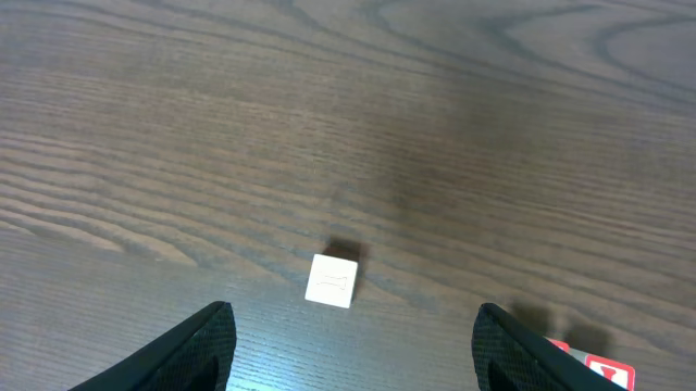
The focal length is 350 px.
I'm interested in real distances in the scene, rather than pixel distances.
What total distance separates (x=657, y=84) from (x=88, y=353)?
0.499 meters

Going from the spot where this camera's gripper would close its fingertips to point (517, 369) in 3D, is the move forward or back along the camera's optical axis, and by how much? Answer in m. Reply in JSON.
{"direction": "back", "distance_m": 0.023}

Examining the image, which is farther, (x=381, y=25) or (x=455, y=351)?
(x=381, y=25)

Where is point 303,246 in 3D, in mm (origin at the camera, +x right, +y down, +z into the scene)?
(-36, 38, 270)

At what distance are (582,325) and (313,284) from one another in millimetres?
195

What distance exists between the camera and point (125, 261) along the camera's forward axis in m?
0.270

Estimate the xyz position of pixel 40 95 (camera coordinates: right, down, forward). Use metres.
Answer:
(-0.272, -0.089, 0.306)

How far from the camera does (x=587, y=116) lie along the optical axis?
0.291m

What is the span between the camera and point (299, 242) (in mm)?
270

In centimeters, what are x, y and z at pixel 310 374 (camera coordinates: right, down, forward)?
(-2.9, 12.6, 24.8)

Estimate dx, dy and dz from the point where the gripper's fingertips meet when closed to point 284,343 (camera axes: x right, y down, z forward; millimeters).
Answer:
(-47, 73, 158)

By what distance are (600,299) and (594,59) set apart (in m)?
0.202

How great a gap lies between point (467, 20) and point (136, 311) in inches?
14.33

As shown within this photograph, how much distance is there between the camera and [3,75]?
1.023 feet

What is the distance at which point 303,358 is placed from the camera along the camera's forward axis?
250 millimetres

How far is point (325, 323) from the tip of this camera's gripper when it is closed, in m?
0.172

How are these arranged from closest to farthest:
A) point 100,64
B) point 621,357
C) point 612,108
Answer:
point 621,357, point 612,108, point 100,64

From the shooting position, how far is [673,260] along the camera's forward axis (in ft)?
0.857

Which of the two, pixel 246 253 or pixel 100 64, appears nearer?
pixel 246 253

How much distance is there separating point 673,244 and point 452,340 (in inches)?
7.23

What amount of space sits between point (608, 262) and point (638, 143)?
0.339 feet

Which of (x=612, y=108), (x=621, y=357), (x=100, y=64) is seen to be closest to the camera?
(x=621, y=357)

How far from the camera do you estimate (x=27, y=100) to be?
0.305 m

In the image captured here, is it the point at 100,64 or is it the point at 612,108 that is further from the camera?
the point at 100,64

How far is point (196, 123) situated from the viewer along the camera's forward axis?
29.7cm

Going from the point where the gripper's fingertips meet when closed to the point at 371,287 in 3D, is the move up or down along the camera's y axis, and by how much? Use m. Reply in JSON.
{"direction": "down", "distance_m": 0.034}

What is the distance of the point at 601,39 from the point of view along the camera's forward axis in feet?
1.010
